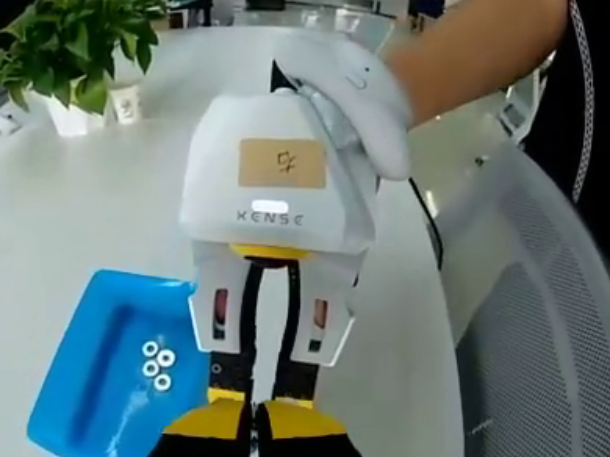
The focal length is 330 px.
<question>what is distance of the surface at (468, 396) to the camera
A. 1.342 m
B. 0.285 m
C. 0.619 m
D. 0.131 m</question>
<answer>B. 0.285 m</answer>
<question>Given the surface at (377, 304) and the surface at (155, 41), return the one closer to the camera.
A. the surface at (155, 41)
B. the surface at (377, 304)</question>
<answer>B. the surface at (377, 304)</answer>
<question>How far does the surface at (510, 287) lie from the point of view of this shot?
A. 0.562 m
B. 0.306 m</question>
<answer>B. 0.306 m</answer>
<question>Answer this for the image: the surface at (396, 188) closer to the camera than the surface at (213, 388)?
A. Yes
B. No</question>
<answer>B. No</answer>
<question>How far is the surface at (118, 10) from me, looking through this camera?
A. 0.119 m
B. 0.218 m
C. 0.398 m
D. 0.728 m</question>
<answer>C. 0.398 m</answer>
